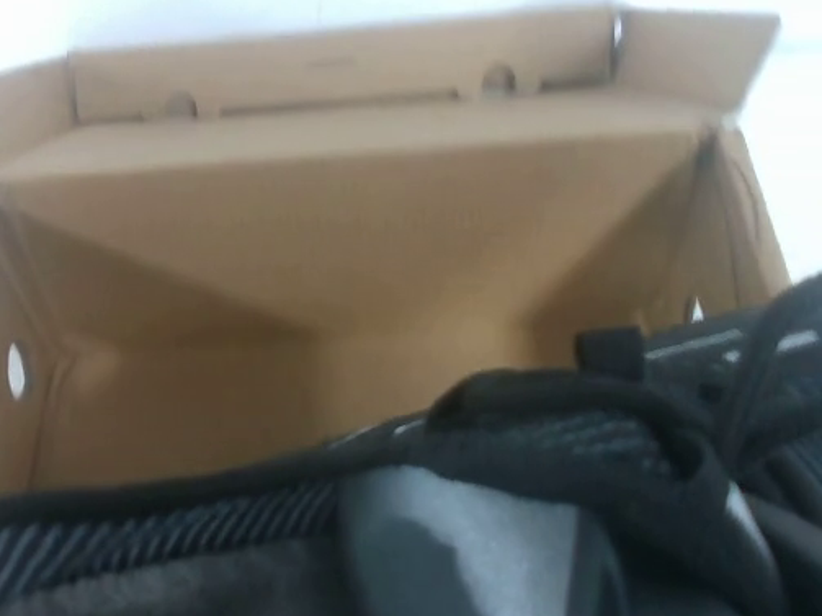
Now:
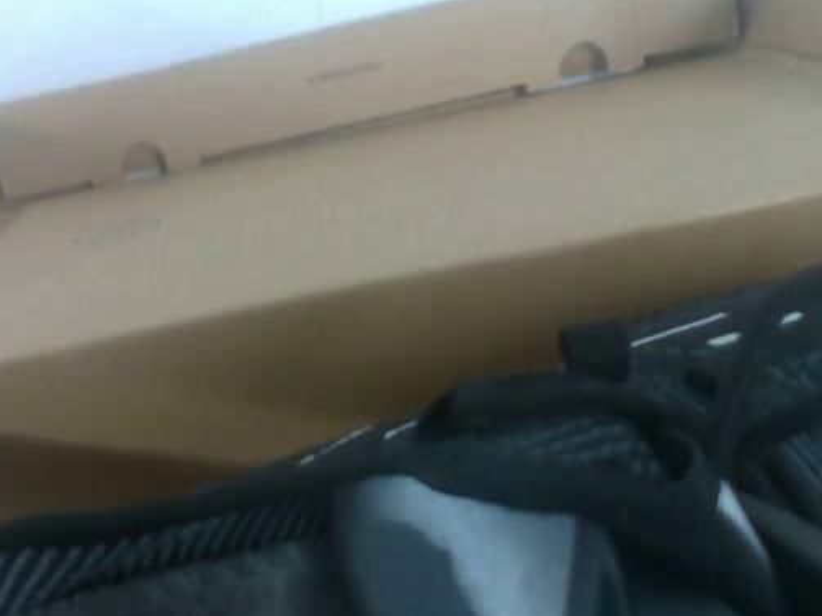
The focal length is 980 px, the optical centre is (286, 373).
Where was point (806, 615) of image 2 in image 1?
on the gripper
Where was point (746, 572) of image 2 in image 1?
on the gripper
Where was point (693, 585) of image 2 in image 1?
on the gripper
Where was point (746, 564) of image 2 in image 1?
on the gripper
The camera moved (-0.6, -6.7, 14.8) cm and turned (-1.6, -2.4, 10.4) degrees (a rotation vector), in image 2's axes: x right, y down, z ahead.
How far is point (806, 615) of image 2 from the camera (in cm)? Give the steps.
In image 1: it moves with the camera, so can't triangulate
Depth by eye ≈ 8.9 cm
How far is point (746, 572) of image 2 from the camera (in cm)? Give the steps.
In image 1: it moves with the camera, so can't triangulate
Depth by eye ≈ 9.4 cm
